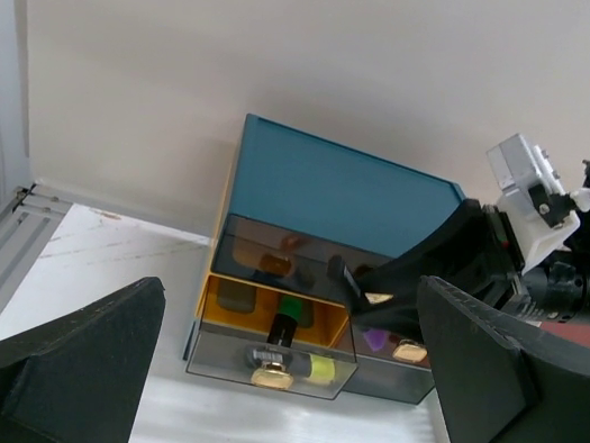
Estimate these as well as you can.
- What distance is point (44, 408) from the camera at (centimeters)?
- approximately 8.2 cm
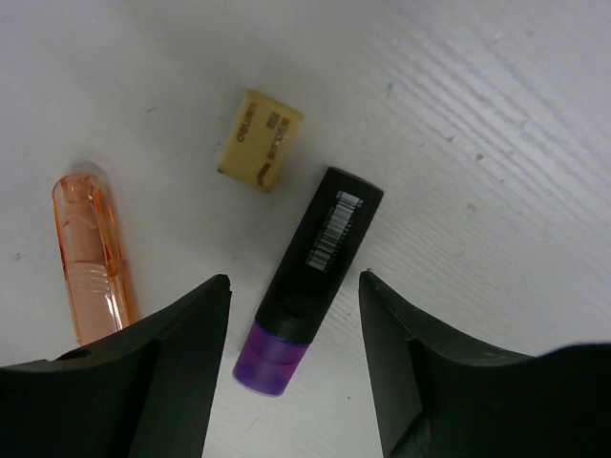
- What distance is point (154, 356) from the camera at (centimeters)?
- approximately 7.6 cm
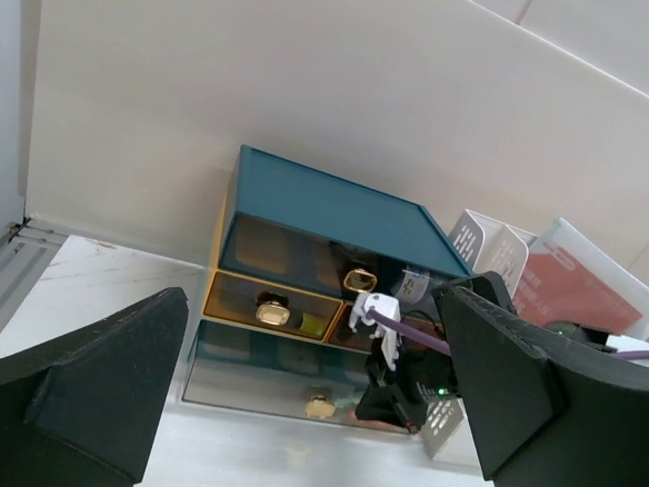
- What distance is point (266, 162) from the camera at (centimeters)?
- approximately 62.7 cm
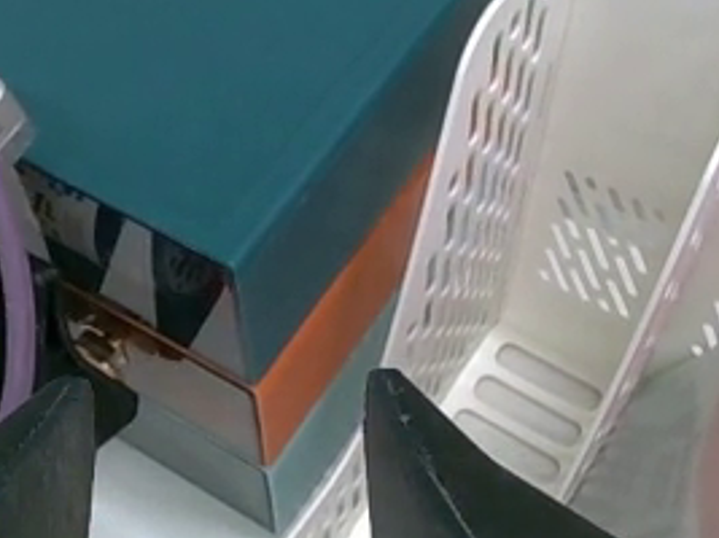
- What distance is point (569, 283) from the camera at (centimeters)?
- approximately 53.2 cm
